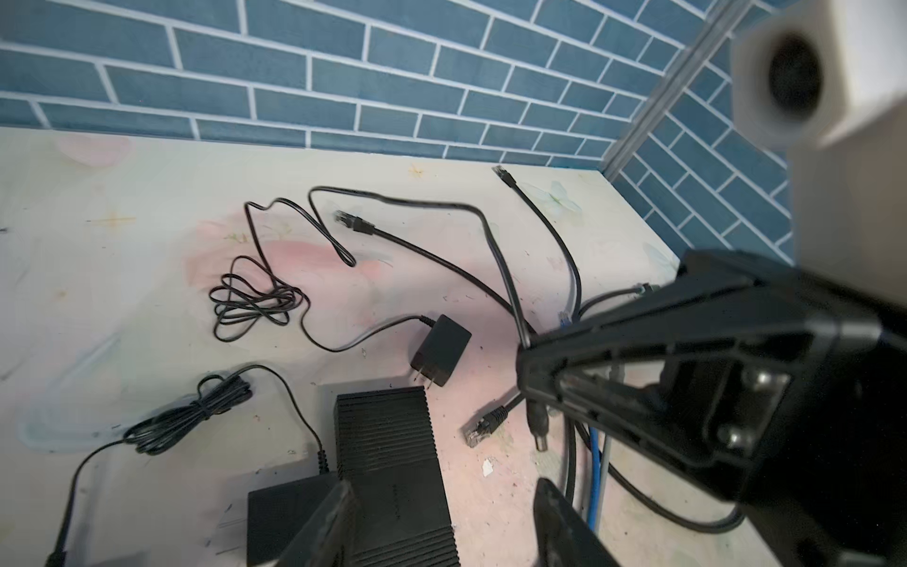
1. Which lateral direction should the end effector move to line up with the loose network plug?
right
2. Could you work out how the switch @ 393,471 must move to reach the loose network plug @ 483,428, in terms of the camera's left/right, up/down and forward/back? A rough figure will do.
right: 7 centimetres; up: 1 centimetre; forward: 5 centimetres
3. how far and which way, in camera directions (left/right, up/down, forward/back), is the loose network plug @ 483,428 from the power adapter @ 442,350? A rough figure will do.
right: 3 centimetres; down: 6 centimetres; back: 1 centimetre
